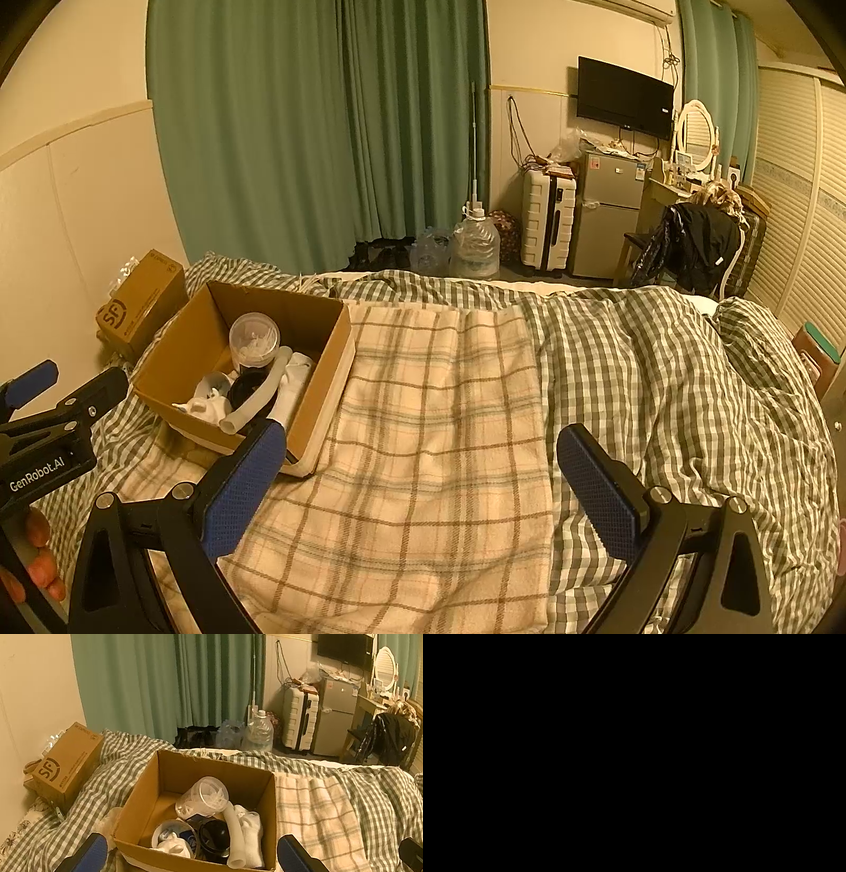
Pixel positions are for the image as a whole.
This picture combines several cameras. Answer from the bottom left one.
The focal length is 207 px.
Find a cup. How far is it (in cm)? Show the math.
Pixel: (205, 797)
Endpoints: (195, 782), (206, 816)
Apparent size = √((206 − 195)² + (816 − 782)²) = 36 px
Physical size ≈ 5.7 cm
Distance = focal length × physical size ÷ apparent size = 207 × 5.7 ÷ 36 = 32.8 cm
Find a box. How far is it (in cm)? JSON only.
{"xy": [196, 812], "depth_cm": 33.8}
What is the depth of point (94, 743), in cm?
49.6
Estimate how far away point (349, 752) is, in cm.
136.4
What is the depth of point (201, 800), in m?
0.32
